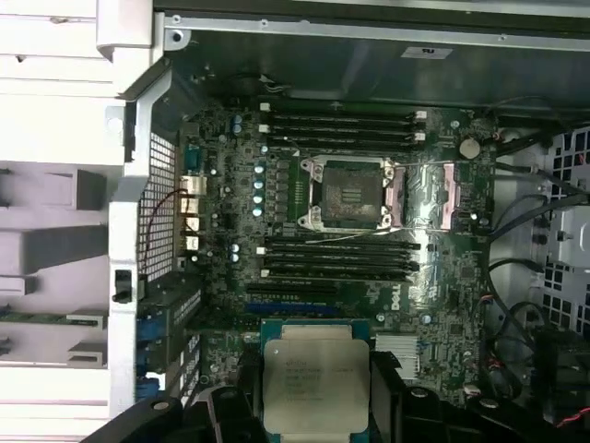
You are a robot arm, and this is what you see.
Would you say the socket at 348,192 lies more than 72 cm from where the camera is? no
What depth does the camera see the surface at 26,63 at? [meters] Looks like 0.369 m.
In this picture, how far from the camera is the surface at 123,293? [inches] Roughly 8.4 in.
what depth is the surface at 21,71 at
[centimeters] I'd estimate 37.0 cm.
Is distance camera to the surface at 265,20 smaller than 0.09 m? no
